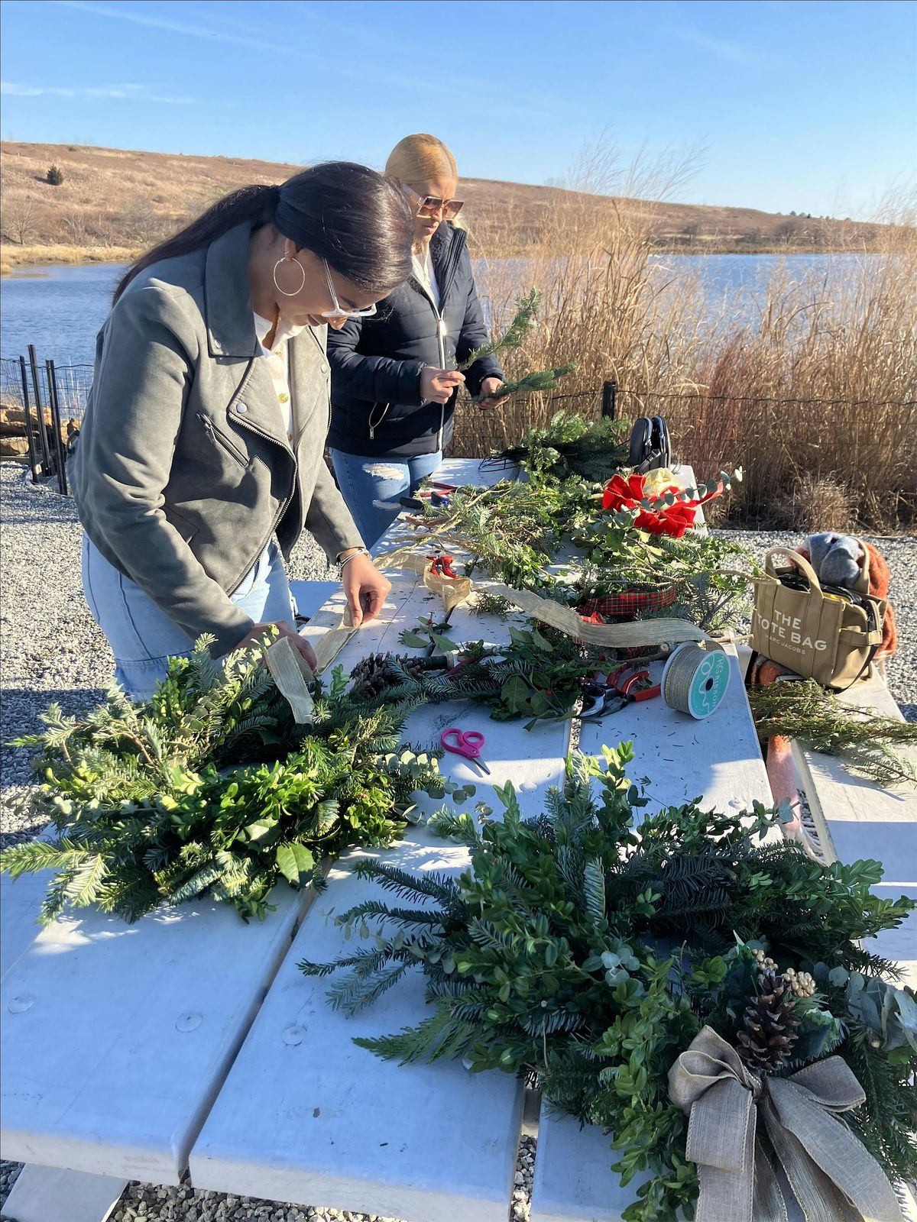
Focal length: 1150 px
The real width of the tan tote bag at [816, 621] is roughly twenty-six centimetres.
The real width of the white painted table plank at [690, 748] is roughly twenty-five centimetres.
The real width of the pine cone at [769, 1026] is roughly five centimetres.
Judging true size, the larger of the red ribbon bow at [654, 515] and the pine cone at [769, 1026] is the red ribbon bow.
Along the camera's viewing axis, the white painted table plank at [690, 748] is one hundred fifty-eight centimetres out.
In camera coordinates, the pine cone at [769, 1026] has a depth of one hundred eight centimetres.
